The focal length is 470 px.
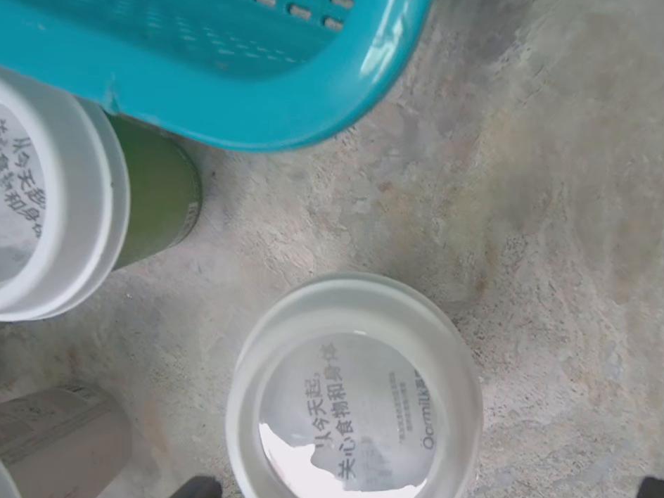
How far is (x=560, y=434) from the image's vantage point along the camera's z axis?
0.606 feet

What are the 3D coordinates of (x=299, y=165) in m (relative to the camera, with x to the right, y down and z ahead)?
(-0.012, -0.033, 0.205)

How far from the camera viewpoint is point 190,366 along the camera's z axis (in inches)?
9.09

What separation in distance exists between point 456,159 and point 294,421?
0.353ft

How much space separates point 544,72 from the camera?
171 mm

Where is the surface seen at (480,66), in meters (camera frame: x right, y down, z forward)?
(0.059, -0.068, 0.178)

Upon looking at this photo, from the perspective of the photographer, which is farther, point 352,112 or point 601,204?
point 601,204

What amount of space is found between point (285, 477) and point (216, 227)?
0.337ft

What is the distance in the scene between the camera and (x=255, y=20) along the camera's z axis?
0.197 meters

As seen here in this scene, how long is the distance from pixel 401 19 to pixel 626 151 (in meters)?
0.130

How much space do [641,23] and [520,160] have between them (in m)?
0.067

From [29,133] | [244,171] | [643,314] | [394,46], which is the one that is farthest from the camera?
[244,171]

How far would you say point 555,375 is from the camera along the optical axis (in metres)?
0.183

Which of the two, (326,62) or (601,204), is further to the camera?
(601,204)

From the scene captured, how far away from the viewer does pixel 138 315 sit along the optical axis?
0.772 feet

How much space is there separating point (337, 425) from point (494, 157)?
10.9cm

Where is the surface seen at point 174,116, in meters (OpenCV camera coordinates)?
(-0.029, -0.024, 0.099)

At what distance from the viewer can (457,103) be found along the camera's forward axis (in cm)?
18.2

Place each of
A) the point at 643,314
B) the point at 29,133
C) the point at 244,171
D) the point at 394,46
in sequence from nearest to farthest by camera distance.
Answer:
the point at 394,46 → the point at 29,133 → the point at 643,314 → the point at 244,171

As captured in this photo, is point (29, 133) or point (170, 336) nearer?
point (29, 133)

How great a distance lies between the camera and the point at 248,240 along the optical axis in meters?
0.216

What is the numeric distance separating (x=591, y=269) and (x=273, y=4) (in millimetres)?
165

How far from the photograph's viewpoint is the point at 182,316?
22.9 centimetres
